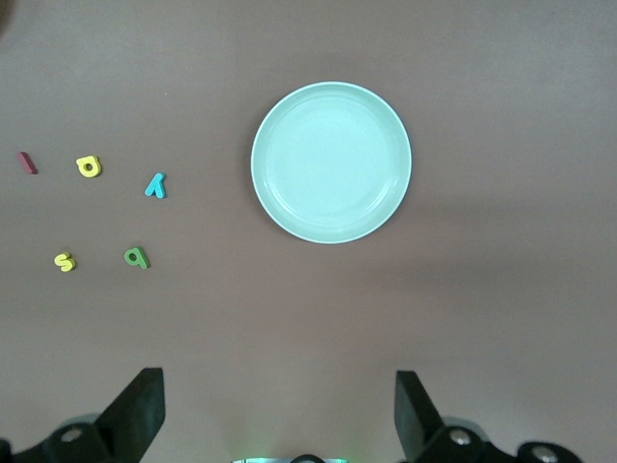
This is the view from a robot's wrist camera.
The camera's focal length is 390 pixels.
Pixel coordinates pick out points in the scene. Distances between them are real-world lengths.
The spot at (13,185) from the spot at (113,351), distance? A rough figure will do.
~27 cm
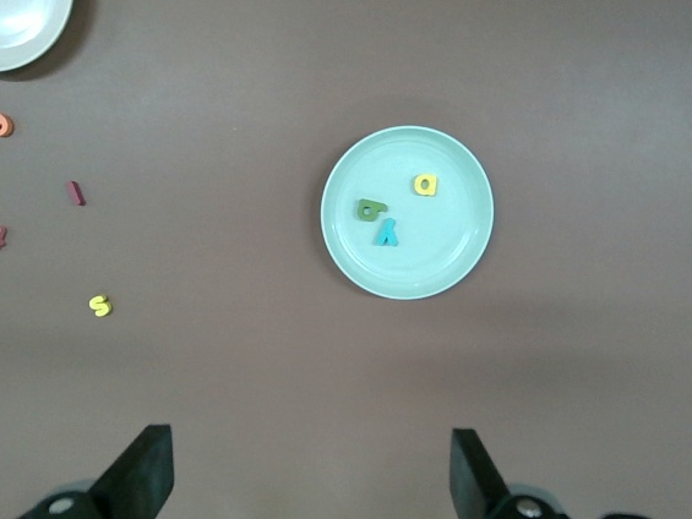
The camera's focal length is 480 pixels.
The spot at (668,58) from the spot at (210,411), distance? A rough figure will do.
~70 cm
